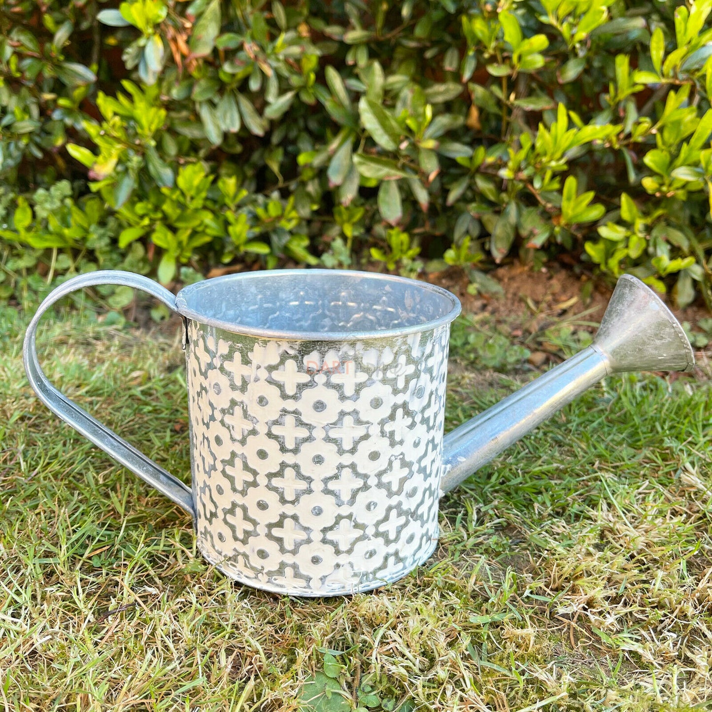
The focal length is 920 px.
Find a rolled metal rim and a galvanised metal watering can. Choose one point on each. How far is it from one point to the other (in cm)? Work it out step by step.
Rolled metal rim: at (315, 334), depth ≈ 39.1 cm
Galvanised metal watering can: at (338, 414), depth ≈ 40.8 cm
Gap in the image plane ≈ 3.6 cm
Depth gap = 40.8 - 39.1 = 1.7 cm
Distance = sqrt(gap in the image plane^2 + depth gap^2) = sqrt(3.6^2 + 1.7^2) = 4.0 cm
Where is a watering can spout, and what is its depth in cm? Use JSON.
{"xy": [559, 386], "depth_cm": 49.0}
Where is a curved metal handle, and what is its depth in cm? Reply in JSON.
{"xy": [82, 415], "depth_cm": 46.0}
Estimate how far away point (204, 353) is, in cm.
42.2
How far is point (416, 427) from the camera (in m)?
0.427
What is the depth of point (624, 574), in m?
0.456
